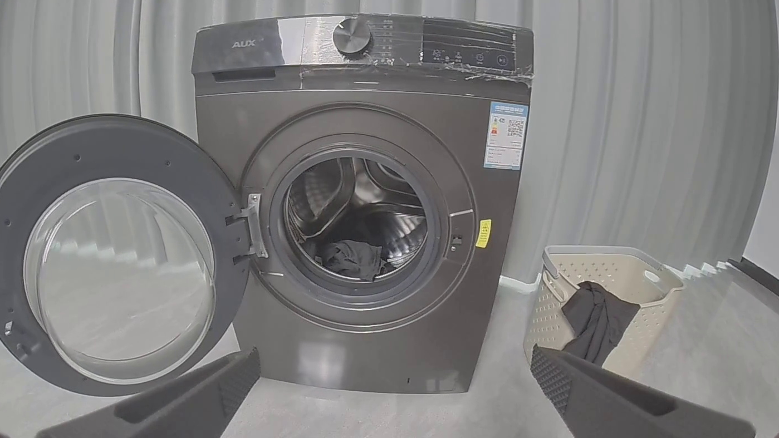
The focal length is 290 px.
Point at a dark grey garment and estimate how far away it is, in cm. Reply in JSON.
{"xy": [354, 259], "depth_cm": 72.7}
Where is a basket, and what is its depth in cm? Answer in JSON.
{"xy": [625, 271], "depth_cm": 76.8}
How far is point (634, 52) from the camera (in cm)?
85.6
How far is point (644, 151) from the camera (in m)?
1.022
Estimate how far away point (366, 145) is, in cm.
48.3
